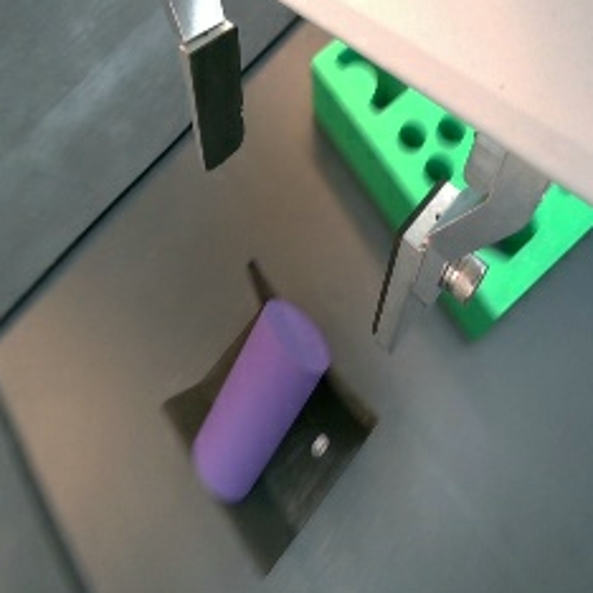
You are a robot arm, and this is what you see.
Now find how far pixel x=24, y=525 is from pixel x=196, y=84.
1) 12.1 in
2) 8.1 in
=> 1) 12.1 in
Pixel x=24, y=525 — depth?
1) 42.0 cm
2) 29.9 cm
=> 2) 29.9 cm
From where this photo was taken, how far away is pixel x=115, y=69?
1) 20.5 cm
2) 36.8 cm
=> 2) 36.8 cm
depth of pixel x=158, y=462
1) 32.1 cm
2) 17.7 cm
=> 1) 32.1 cm
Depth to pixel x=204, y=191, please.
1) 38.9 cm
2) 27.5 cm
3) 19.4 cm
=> 1) 38.9 cm
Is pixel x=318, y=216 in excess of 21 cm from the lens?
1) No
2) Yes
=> 2) Yes
